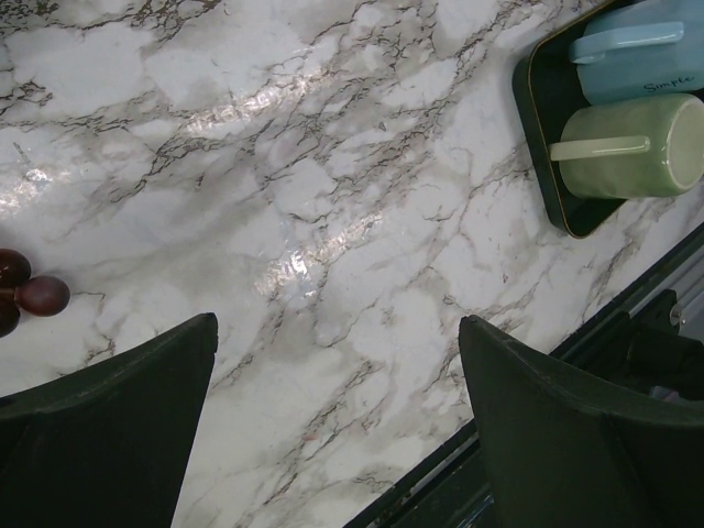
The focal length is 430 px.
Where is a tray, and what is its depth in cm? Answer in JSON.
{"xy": [548, 96], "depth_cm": 38.1}
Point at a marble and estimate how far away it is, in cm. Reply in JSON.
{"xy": [304, 171], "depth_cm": 28.2}
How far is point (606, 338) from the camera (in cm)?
49.0
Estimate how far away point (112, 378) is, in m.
0.089
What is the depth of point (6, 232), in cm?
21.0
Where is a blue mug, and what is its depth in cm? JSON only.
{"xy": [641, 50], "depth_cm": 34.2}
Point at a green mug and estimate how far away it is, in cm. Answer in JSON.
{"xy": [639, 147], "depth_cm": 33.4}
